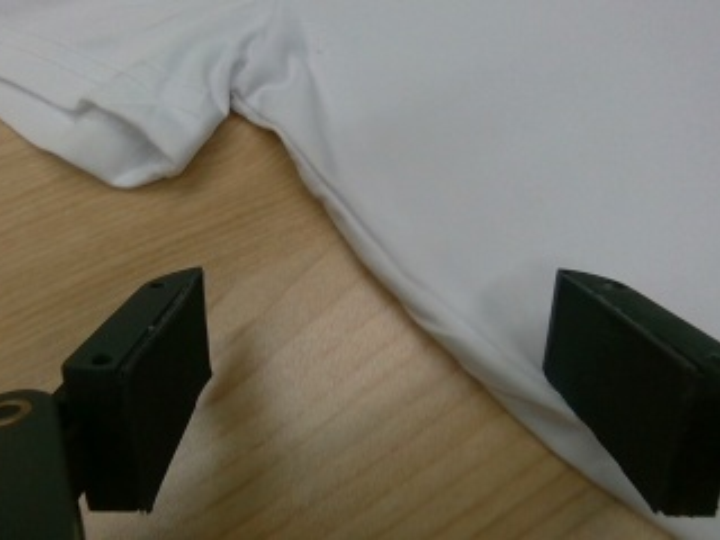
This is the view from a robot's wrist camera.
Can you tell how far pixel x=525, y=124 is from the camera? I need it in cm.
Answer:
13.4
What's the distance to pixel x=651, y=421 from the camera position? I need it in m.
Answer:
0.070
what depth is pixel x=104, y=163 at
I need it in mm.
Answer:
136
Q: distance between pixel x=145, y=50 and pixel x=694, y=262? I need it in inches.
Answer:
6.5
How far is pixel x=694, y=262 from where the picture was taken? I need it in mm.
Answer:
117
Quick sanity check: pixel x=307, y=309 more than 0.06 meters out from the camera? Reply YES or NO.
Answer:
YES
